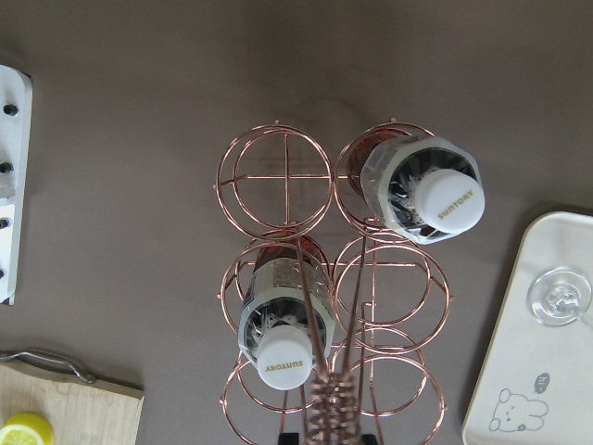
Determine whether point x=213, y=53 or point x=461, y=199 is closer to the camera.

Out of point x=213, y=53 and point x=461, y=199, closest to the camera is point x=461, y=199.

What's the 3D distance point x=535, y=146 to point x=171, y=231 (cm)? No need to be exact.

The estimated distance from point x=171, y=231 to point x=535, y=146 is 38 cm.

Now find how far point x=576, y=23 is from point x=213, y=53. I need it in cm. No need to be exact.

The distance from point x=213, y=53 to point x=576, y=23 is 34 cm.

I want to know how far point x=293, y=37 is from the camera. I need it in cm. No need to be exact.

The photo places point x=293, y=37 at a depth of 41 cm.

Give the depth of point x=576, y=23 relative to the camera. I need it in cm. No need to be exact.

Point x=576, y=23 has a depth from the camera of 40 cm.

distance from camera to point x=535, y=146 (cm)? No need to be exact.

Point x=535, y=146 sits 43 cm from the camera.

Tell me the distance between the camera and point x=171, y=231. I need it in cm. No need to be exact.

Measured from the camera, point x=171, y=231 is 46 cm away.

